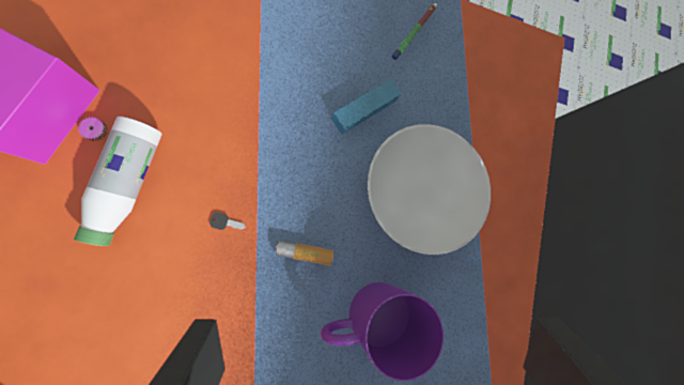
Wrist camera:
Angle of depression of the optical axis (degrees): 77°
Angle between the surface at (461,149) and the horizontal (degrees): 57°
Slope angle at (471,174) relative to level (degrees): 49°
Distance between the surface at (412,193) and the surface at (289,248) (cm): 17.1 centimetres
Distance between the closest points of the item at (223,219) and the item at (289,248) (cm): 4.2 centimetres
